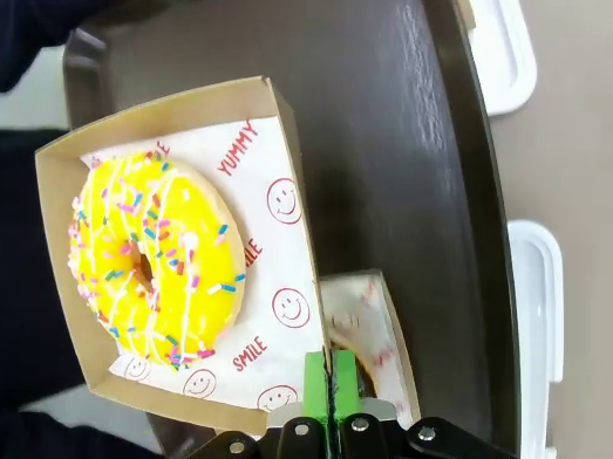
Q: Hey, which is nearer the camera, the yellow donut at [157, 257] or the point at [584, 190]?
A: yellow donut at [157, 257]
